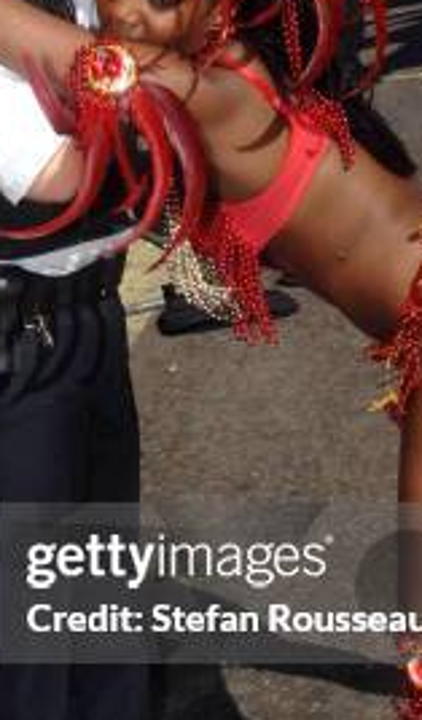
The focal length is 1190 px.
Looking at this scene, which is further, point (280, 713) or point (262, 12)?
point (280, 713)

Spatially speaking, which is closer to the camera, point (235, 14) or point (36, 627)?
point (235, 14)

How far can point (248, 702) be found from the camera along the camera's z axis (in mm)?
3060

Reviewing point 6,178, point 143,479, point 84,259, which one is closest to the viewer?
point 6,178

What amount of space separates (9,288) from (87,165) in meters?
0.38

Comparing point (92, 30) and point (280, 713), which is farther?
point (280, 713)

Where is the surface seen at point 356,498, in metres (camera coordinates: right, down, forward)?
(0.47, 0.45, 3.93)

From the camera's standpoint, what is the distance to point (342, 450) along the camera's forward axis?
4.22 m

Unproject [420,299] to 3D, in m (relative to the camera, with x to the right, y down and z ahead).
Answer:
(0.34, -0.10, 1.95)

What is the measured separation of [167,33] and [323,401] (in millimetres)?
2952

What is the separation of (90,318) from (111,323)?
0.16m

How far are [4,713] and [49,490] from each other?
419mm

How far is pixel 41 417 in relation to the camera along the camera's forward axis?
2.16 meters

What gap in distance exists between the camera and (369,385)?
4669 millimetres

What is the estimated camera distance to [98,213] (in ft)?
6.55

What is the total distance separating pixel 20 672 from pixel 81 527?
44 centimetres

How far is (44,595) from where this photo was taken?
7.64 ft

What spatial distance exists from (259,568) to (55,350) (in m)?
1.67

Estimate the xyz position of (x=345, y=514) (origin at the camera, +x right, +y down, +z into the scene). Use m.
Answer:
(0.43, 0.49, 3.86)

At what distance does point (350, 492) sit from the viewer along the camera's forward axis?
3.96 meters

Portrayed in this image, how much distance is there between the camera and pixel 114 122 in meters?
1.70

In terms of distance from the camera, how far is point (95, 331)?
7.36ft

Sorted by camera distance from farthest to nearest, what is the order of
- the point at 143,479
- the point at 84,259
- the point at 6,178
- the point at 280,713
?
1. the point at 143,479
2. the point at 280,713
3. the point at 84,259
4. the point at 6,178
